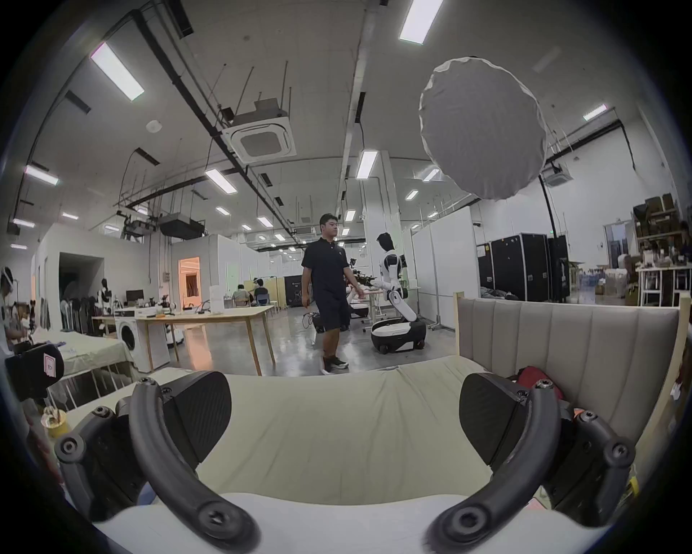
which farther the surface at (343,385) vs the surface at (287,319) - The surface at (287,319)
the surface at (213,157) / the surface at (493,163) distance - 6248 millimetres
measured distance the surface at (383,100) to the surface at (377,374) - 5605 millimetres
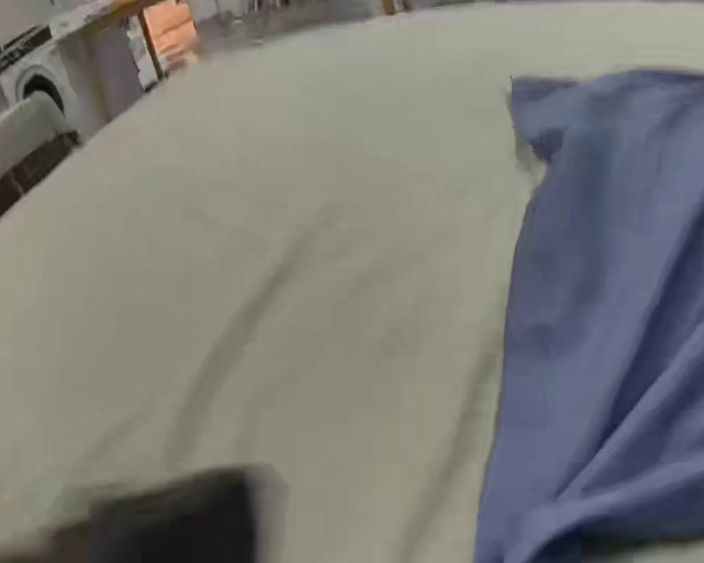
which farther the surface at (390,422) vs the surface at (603,482) - The surface at (390,422)
the surface at (500,112) / the surface at (471,72) distance - 153 millimetres
measured distance the surface at (249,133) to the surface at (577,247) - 467 millimetres
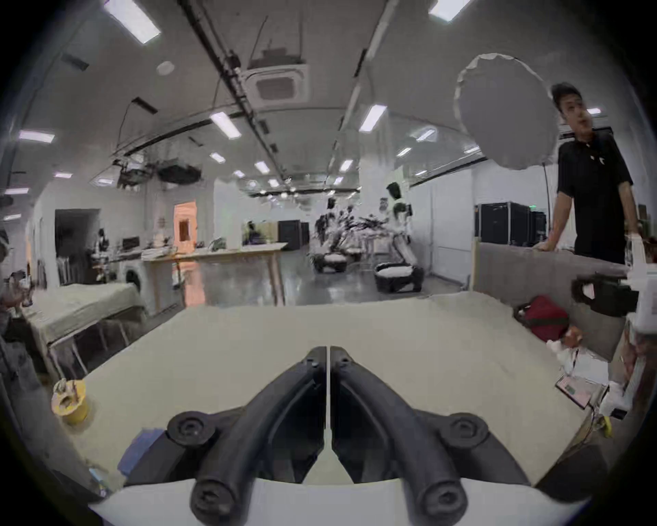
which farther the surface at (430,257) vs the surface at (198,134) - The surface at (198,134)
the surface at (401,136) / the surface at (316,296) distance - 7619 millimetres
measured distance the surface at (198,134) to the surface at (433,234) - 8563 millimetres
